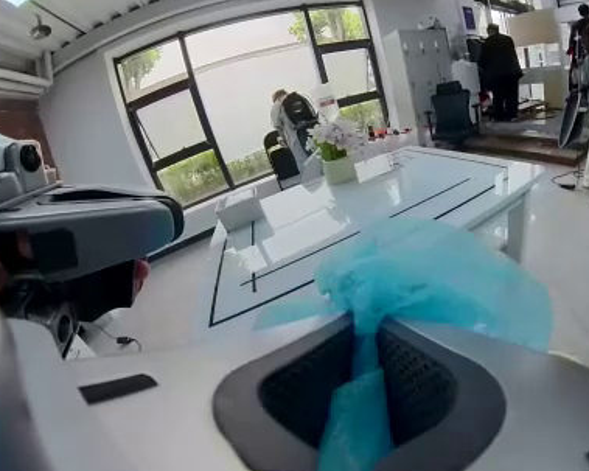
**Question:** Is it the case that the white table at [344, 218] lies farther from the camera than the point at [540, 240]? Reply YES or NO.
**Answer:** NO

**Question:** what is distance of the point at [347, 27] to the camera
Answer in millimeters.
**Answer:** 2640

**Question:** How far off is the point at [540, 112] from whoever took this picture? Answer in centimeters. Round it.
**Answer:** 223

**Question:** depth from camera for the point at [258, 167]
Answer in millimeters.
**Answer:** 3313

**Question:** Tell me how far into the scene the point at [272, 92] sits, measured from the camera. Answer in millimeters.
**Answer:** 2938

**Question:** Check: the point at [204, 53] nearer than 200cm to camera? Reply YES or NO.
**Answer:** NO

